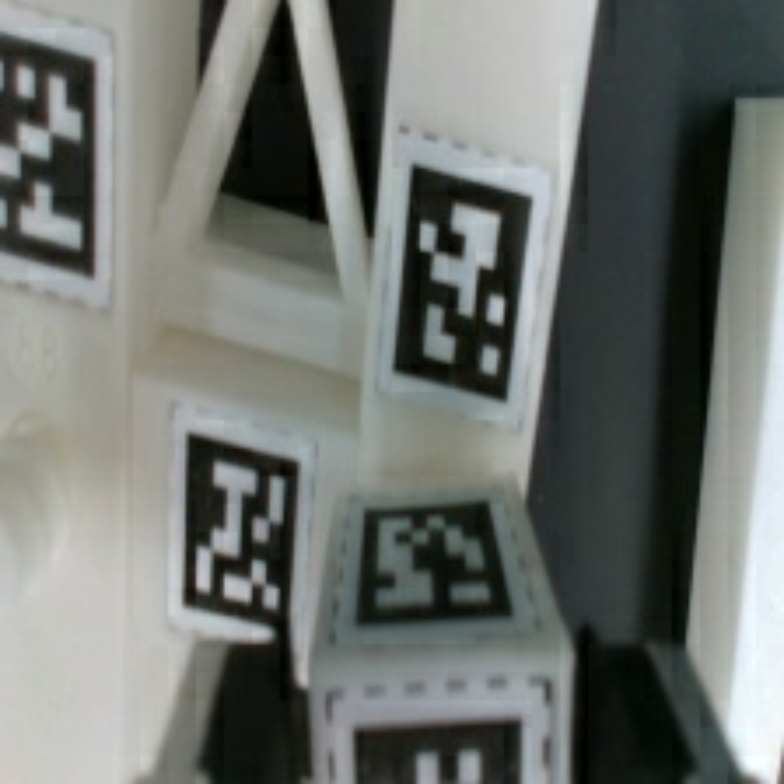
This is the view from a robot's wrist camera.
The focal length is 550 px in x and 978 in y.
Width of the black-and-white square tag seen at 467,250 greater than 1.2 cm? Yes or no?
yes
